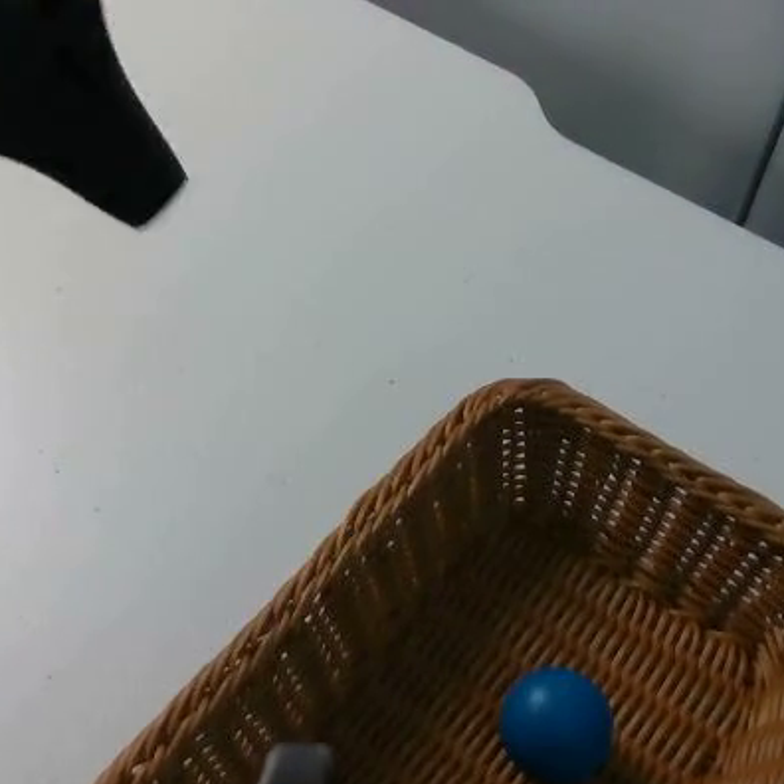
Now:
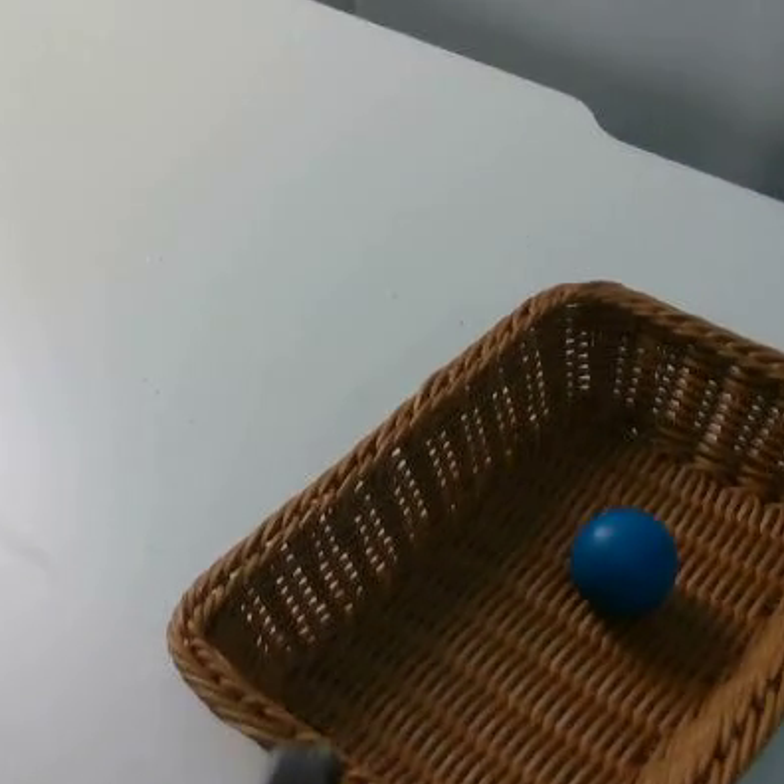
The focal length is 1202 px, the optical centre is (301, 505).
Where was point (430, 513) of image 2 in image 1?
[352, 653]
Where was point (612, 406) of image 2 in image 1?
[549, 509]
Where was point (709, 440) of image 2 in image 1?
[650, 555]
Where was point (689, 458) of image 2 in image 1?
[628, 573]
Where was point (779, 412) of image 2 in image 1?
[724, 541]
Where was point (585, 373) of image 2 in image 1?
[521, 473]
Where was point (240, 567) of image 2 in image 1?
[145, 762]
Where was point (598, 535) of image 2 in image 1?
[532, 699]
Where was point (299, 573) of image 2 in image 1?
[210, 751]
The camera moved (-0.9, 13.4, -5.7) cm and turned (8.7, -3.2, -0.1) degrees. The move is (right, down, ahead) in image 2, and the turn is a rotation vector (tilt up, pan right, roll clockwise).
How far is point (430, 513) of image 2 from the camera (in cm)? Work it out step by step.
Match in image 1: (352, 653)
Lens distortion: small
Corrected for the turn = (352, 653) rotated by (-8.7, 3.2, 0.1) degrees = (422, 845)
Disparity in y = 845 - 513 = 332 px
Pixels from centre = 845 - 505 = 340 px
Depth = (focal length · move down - pixels from centre · move ahead) / disparity = (1202 · 13.4 - 340 · (-5.7)) / 332 = (16106.8 - (-1938)) / 332 = 18044.8 / 332 = 54.4 cm
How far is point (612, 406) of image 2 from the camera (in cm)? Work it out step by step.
Match in image 1: (549, 509)
Lens distortion: small
Corrected for the turn = (549, 509) rotated by (-8.7, 3.2, 0.1) degrees = (623, 695)
Disparity in y = 695 - 406 = 289 px
Pixels from centre = 695 - 505 = 190 px
Depth = (focal length · move down - pixels from centre · move ahead) / disparity = (1202 · 13.4 - 190 · (-5.7)) / 289 = (16106.8 - (-1083)) / 289 = 17189.8 / 289 = 59.5 cm
